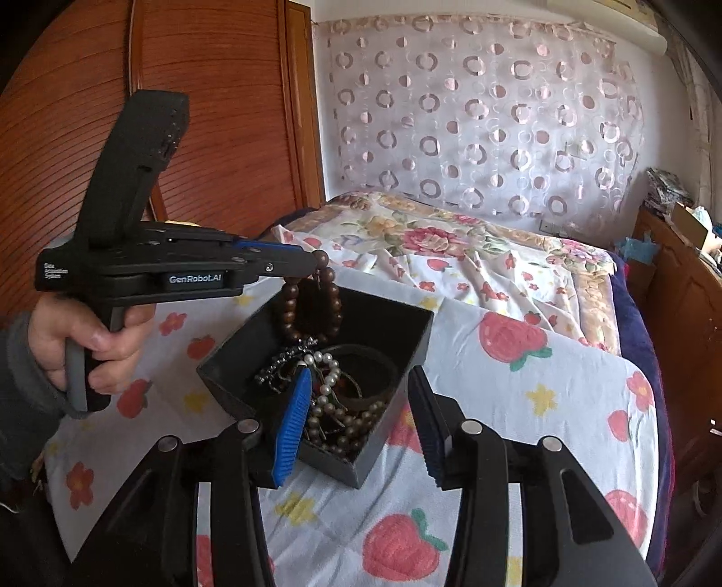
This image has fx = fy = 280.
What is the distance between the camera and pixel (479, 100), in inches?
50.7 in.

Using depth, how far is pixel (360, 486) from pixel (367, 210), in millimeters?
1146 mm.

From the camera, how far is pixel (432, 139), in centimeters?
161.4 cm.

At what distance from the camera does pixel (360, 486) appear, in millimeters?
149 mm.

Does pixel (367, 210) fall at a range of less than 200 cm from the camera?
Yep.

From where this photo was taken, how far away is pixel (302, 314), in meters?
0.242 m.

